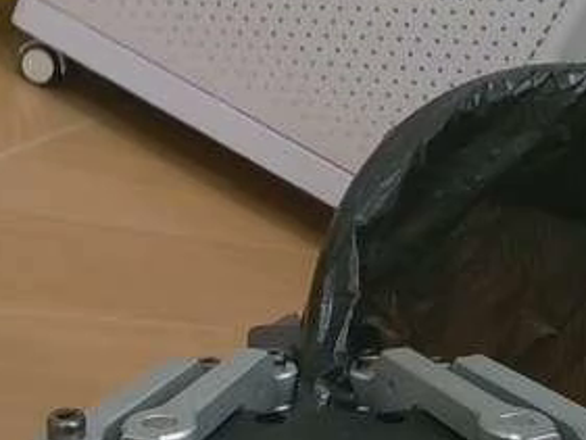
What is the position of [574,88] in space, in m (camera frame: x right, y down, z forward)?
(0.081, -0.038, 0.234)

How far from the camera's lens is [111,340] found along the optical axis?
2.062 feet

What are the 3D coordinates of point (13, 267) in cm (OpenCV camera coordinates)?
(-22.1, 3.8, 64.7)

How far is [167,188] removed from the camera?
89.4 cm

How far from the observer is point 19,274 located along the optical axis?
2.116 feet

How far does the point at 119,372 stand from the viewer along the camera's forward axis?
600 millimetres

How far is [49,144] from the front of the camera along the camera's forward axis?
33.50 inches

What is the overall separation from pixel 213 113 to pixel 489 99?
693 millimetres

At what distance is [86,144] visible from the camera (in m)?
0.892

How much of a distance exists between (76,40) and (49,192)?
23.5 centimetres

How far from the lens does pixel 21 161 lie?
0.795 metres

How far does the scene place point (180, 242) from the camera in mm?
808

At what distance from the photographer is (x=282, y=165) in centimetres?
89.8

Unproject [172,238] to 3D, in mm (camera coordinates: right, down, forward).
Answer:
(-119, 18, 805)
